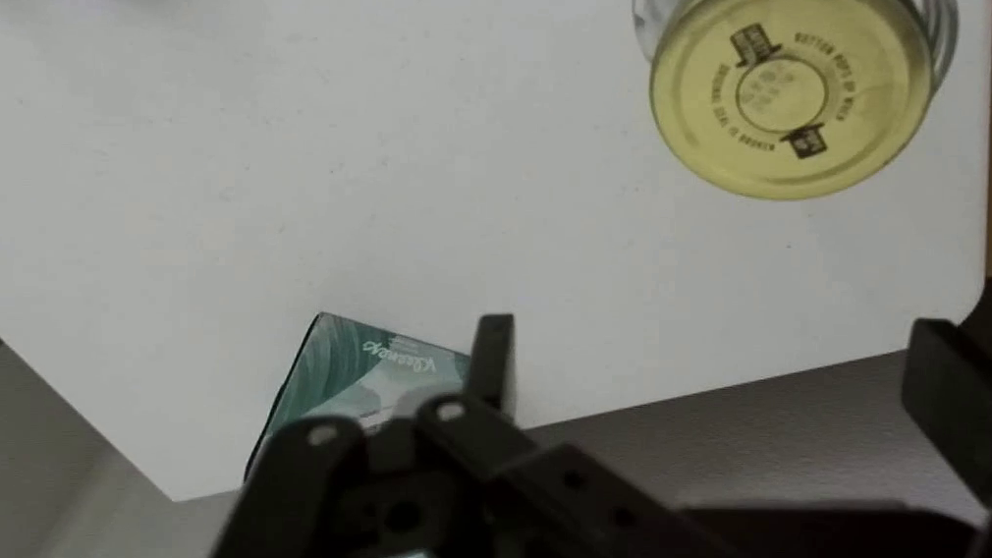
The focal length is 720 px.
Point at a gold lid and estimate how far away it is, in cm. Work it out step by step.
Pixel: (792, 72)
Opposite edges: (652, 75), (931, 75)
Size in the image = 931 - 652 = 279 px
Physical size ≈ 6.7 cm
Depth = focal length · physical size / size in the image = 720 · 6.7 / 279 = 17.3 cm
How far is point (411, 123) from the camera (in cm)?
37.7
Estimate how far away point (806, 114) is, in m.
0.182
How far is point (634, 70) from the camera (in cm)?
36.1
